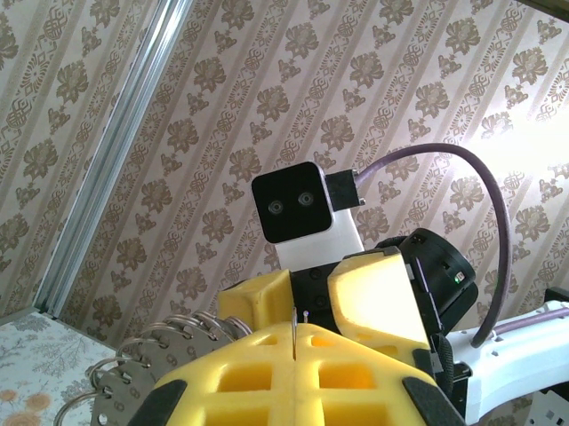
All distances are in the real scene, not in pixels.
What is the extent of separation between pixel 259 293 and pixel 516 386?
29.9cm

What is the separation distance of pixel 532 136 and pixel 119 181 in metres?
0.830

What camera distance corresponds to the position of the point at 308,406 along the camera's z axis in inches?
2.22

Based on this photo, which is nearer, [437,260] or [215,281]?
[437,260]

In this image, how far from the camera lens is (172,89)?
70.0 centimetres

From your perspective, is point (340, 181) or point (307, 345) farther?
point (340, 181)

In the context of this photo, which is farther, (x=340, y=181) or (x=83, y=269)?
(x=83, y=269)

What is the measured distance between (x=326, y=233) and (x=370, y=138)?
531mm

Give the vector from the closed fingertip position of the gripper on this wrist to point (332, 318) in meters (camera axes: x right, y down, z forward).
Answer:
(0.021, 0.019, 0.084)

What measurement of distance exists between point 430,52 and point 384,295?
69.9cm

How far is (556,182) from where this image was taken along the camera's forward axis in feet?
2.190

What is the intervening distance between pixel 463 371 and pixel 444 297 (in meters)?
0.076

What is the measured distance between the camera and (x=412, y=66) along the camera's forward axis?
672 millimetres

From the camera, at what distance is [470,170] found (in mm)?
676

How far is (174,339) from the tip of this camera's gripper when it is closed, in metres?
0.042

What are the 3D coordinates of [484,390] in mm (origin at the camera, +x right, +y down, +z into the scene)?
(156, 141, 273)

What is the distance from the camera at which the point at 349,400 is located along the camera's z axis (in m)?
0.058

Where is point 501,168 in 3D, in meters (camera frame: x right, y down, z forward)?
(0.419, -0.089, 0.672)

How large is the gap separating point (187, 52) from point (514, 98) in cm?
65.1

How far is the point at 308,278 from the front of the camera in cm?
18.7

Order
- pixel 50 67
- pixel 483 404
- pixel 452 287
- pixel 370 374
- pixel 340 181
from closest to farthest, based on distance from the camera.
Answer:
pixel 370 374, pixel 340 181, pixel 452 287, pixel 483 404, pixel 50 67

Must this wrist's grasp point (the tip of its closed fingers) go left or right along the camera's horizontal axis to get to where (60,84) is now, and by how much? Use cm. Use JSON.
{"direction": "left", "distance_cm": 35.2}

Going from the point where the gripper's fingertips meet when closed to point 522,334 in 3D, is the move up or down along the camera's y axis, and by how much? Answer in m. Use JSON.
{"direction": "down", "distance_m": 0.076}

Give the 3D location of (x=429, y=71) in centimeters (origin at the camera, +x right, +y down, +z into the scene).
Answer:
(27.8, -27.8, 67.1)

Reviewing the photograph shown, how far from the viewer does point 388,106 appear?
2.225 ft

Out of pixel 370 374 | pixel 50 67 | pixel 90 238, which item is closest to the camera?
pixel 370 374

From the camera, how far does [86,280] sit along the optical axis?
2.400 ft
